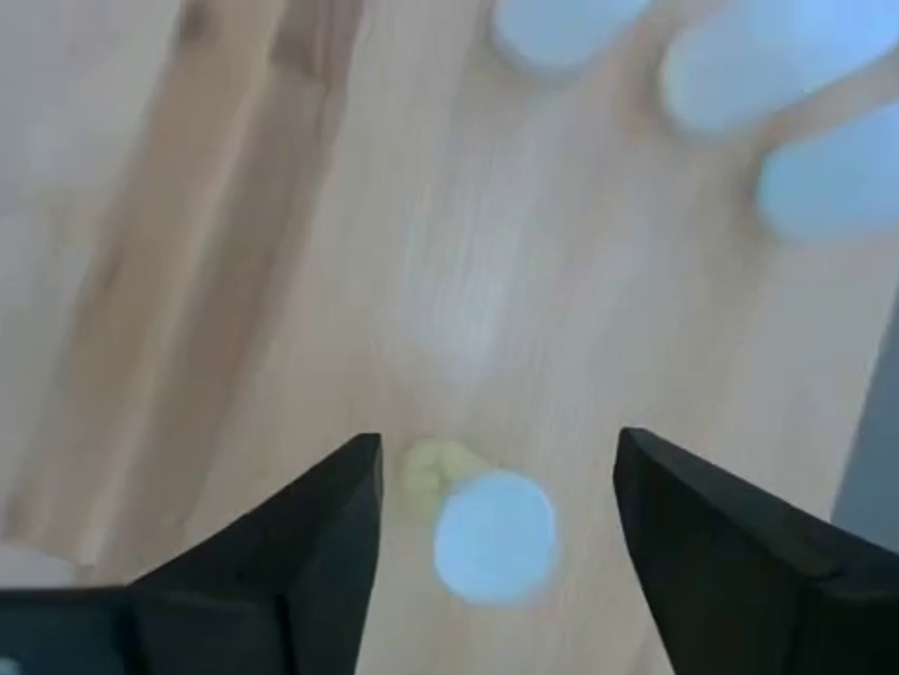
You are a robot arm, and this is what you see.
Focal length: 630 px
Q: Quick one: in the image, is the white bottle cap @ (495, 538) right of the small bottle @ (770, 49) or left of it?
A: Left.
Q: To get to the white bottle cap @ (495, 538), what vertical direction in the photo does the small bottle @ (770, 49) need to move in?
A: Down.
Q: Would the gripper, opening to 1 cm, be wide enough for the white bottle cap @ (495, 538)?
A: No.
